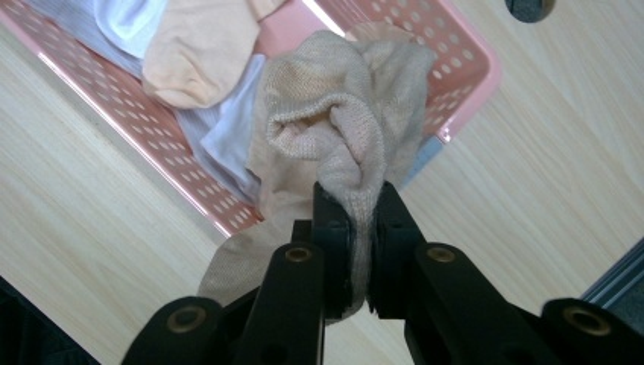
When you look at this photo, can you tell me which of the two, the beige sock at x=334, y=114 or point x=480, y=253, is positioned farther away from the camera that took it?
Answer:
point x=480, y=253
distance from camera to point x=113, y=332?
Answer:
0.295 metres
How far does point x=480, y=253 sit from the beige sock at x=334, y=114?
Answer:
0.274 metres
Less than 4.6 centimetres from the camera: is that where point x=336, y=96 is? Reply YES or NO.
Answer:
NO
